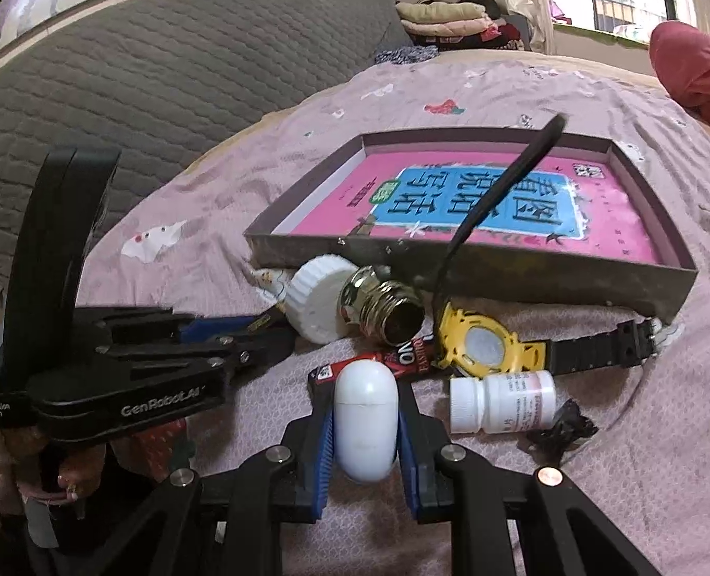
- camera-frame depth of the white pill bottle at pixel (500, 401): 5 in
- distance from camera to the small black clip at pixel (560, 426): 4 in
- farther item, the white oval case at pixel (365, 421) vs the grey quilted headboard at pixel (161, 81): The grey quilted headboard
